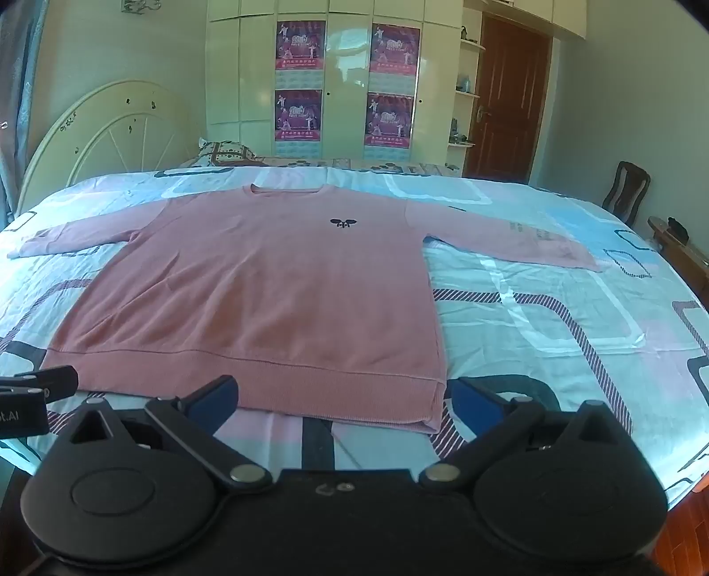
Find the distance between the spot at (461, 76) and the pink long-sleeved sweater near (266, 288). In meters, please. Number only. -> 3.15
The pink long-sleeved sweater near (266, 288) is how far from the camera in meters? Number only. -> 0.40
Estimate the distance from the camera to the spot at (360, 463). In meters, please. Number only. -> 0.23
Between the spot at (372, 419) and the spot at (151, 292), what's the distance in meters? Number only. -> 0.32
